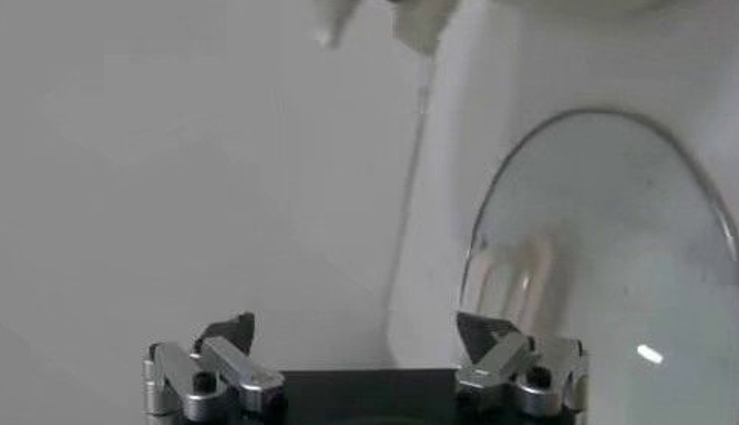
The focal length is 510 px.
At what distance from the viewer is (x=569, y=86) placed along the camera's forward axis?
1.258ft

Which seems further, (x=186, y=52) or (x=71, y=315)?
(x=71, y=315)

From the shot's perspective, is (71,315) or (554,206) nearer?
(554,206)

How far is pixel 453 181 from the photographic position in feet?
1.870

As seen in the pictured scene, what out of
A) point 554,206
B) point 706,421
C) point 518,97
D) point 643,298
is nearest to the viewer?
point 706,421

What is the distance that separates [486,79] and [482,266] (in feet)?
0.619

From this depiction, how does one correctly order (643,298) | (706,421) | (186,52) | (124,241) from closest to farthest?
(706,421)
(643,298)
(186,52)
(124,241)

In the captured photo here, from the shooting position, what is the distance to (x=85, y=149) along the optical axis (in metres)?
0.615

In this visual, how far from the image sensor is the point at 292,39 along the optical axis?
63.2 cm

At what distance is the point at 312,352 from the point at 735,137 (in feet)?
2.015

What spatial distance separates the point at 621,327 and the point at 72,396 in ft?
2.377

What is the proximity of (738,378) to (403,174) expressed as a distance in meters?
0.501

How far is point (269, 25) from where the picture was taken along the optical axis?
0.622m

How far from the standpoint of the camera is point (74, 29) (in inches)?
22.64

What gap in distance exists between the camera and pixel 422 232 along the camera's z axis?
2.144 ft

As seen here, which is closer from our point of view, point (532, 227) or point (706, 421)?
point (706, 421)

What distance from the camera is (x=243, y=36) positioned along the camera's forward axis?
0.618 meters

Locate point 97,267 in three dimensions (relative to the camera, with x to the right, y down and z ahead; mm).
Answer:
(-371, 75, 657)

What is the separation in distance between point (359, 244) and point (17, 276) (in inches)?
18.41

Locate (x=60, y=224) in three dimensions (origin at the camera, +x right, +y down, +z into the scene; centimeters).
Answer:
(-40.9, 1.6, 63.3)

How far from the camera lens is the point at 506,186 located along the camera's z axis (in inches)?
17.96

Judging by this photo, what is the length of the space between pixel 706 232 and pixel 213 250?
1.870ft

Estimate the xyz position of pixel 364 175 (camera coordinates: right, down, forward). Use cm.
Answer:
(-0.9, -5.1, 70.0)
